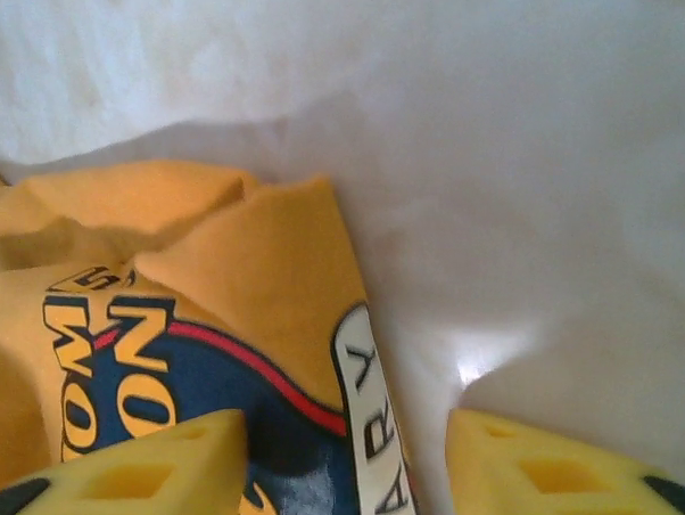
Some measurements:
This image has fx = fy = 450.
Q: Camera distance of the surface at (205, 35)? Give it in centimeters.
A: 10.3 cm
Q: The surface at (38, 261) vs the surface at (182, 441): how much deeper into the scene is the first? Give it in centimeters.
A: 9.6 cm
Q: depth check: the surface at (649, 464) beyond the surface at (161, 332)?
A: no
Q: please estimate depth for the surface at (123, 386)
Give it in centimeters.
A: 11.4 cm
Q: What distance separates the surface at (250, 27) from the camera? Give it in centimeters.
A: 9.4 cm
